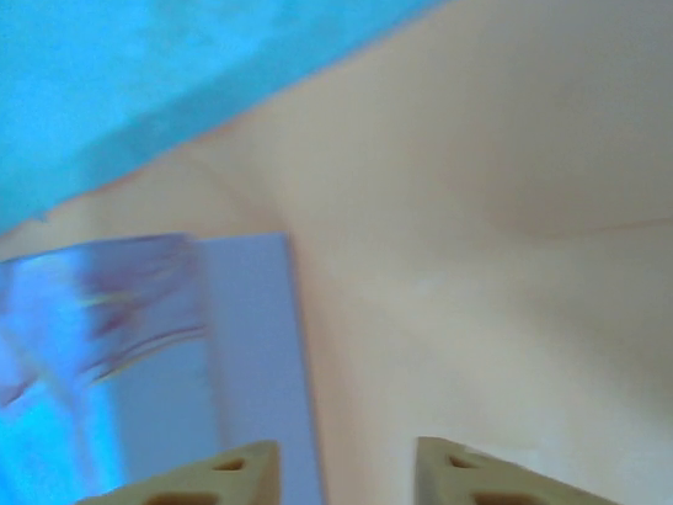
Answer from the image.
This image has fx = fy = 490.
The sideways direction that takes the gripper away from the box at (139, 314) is right.
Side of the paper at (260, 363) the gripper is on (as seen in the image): right
